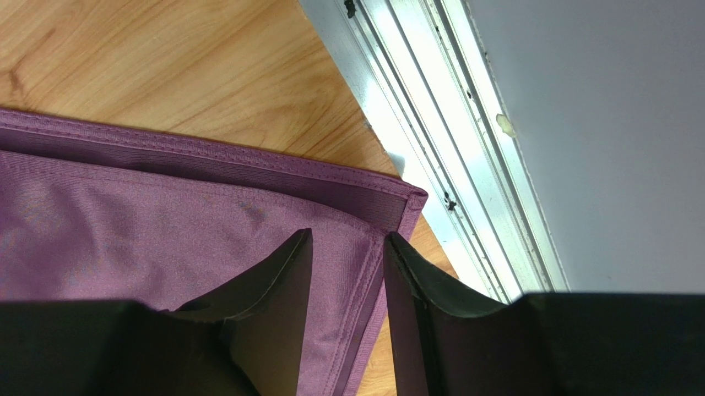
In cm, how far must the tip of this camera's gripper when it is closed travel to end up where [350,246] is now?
2.7

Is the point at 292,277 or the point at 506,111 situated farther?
the point at 506,111

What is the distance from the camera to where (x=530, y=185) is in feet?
0.750

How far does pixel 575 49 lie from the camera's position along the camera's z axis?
0.135 m

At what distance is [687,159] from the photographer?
4.61 inches

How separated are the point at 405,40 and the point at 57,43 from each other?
139 mm

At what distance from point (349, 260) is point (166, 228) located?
87mm

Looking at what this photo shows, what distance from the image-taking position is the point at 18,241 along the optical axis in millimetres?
153

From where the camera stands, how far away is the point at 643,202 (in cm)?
14.6

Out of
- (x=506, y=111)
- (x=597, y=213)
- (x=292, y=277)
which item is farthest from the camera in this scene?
(x=506, y=111)

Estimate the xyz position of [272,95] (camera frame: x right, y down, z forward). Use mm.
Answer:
(-30, -40, 141)

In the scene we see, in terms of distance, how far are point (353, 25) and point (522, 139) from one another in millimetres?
123

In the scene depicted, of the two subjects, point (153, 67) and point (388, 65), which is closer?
point (153, 67)

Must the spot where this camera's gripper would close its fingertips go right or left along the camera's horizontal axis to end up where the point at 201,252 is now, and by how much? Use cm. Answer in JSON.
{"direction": "left", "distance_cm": 6.8}

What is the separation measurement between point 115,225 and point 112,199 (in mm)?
13

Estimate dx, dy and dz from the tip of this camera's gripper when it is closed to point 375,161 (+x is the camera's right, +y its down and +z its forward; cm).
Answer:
(1.3, -3.3, 1.2)

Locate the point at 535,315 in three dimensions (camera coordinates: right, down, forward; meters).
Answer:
(0.018, 0.011, 0.034)

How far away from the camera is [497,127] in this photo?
8.29 inches

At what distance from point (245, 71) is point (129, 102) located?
0.046 metres

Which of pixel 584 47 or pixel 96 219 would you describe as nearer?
pixel 584 47

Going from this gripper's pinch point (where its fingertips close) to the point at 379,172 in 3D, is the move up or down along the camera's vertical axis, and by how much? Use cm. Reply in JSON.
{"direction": "up", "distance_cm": 2.8}

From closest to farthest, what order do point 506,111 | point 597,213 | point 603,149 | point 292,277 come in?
point 292,277 < point 603,149 < point 597,213 < point 506,111

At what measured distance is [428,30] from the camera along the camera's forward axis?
0.178 m

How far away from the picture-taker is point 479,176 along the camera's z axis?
0.701 feet

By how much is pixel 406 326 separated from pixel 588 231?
0.544 ft

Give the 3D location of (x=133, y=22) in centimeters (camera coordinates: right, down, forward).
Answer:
(-7.6, -6.2, 12.4)

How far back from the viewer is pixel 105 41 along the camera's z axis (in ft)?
0.411
